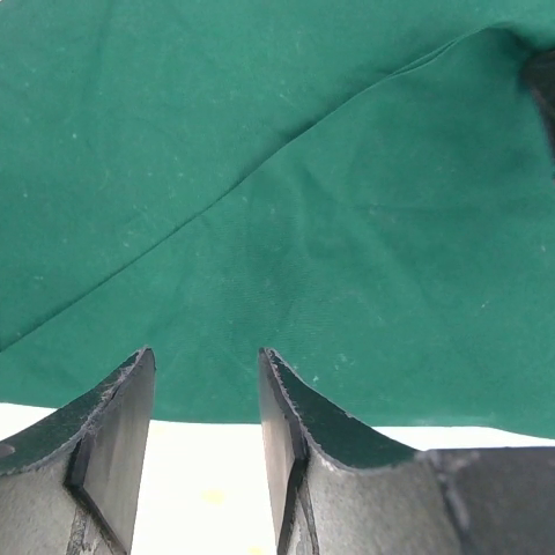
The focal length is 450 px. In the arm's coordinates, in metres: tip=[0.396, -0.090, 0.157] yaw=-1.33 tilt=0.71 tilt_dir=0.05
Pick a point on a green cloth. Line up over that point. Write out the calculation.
Green cloth: at (202, 182)
Going straight down, the gripper lands at: (180, 288)
Offset right in the image ≈ 0.014 m
Offset up in the image ≈ 0.066 m
Image right, in the arm's axes = (cos(yaw), sin(yaw)) = (cos(-1.33), sin(-1.33)) = (0.238, -0.971)
Image up, in the arm's axes = (-sin(yaw), cos(yaw)) = (0.971, 0.238)
Move = offset right * image right + offset up * image up = 0.014 * (0.238, -0.971) + 0.066 * (0.971, 0.238) = (0.067, 0.002) m
New position = tip + move = (0.396, -0.090) + (0.067, 0.002) = (0.463, -0.088) m
Distance to move = sqrt(0.067^2 + 0.002^2) = 0.067 m
Lined up to begin with (within 0.02 m)? 0.067 >= 0.02, so no
